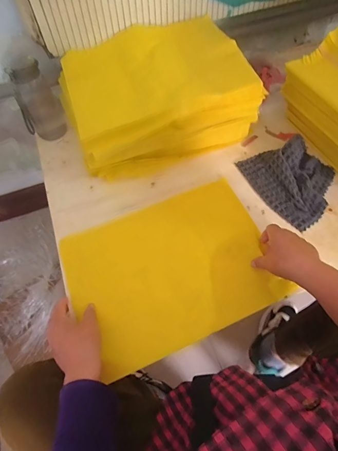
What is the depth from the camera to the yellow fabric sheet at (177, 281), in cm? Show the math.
Edges: (72, 309), (258, 227)
True span parallel to the image plane: about 35.3 cm
Span in the image = sqrt((258 - 72)^2 + (309 - 227)^2) = 203 px
Focal length: about 290 px
Distance = focal length * true span / span in the image = 290 * 35.3 / 203 = 50.4 cm
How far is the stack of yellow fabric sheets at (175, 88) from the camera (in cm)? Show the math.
Edges: (71, 122), (248, 62)
True span parallel to the image plane: about 40.8 cm
Span in the image = sqrt((248 - 71)^2 + (122 - 62)^2) = 187 px
Distance = focal length * true span / span in the image = 290 * 40.8 / 187 = 63.3 cm
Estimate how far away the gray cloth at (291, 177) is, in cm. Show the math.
Edges: (249, 157), (313, 224)
True span parallel to the image plane: about 18.6 cm
Span in the image = sqrt((313 - 249)^2 + (224 - 157)^2) = 93 px
Distance = focal length * true span / span in the image = 290 * 18.6 / 93 = 58.0 cm
